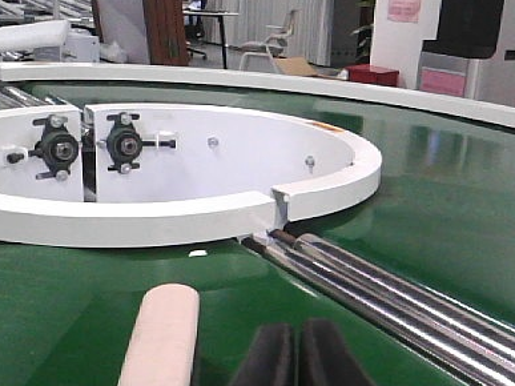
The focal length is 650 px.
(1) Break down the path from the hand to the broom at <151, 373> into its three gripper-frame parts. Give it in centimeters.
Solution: Move 7.2 centimeters left, 13.6 centimeters down and 18.7 centimeters forward.
